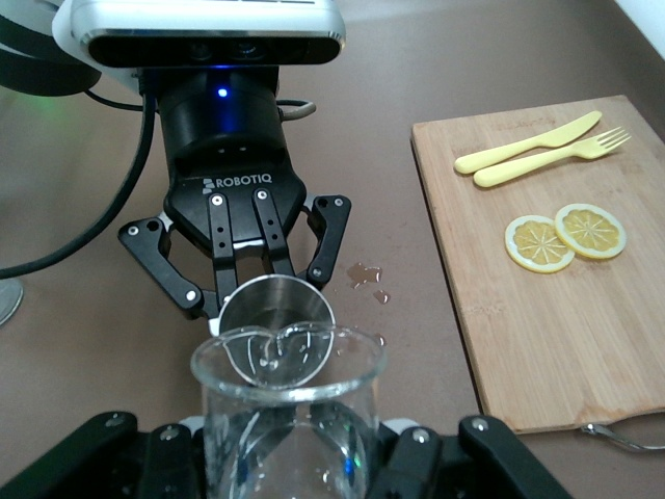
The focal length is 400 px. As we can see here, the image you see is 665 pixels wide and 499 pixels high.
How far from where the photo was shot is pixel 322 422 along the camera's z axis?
11.4cm

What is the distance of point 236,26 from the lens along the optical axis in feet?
0.566

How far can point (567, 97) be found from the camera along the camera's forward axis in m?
0.474

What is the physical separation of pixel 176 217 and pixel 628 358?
0.321m

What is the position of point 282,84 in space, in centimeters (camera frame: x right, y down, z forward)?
(-7.5, -23.5, 56.4)

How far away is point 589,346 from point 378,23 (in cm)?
55.1

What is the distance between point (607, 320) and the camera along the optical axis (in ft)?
1.002

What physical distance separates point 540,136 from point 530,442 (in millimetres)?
294

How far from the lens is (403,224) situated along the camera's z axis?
1.320 ft

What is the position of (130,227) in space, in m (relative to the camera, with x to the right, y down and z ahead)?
(-0.107, -0.013, 0.209)

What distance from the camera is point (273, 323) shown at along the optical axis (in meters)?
0.187

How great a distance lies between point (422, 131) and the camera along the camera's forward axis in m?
0.446

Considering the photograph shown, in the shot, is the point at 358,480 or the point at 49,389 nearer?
the point at 358,480

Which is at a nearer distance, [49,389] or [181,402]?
[181,402]

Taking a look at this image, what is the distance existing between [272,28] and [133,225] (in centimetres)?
12.0

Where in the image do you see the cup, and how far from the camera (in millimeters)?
(286, 417), 113 millimeters

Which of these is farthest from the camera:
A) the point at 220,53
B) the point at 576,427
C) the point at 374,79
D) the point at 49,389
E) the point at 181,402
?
the point at 374,79

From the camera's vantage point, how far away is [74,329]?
1.259 feet
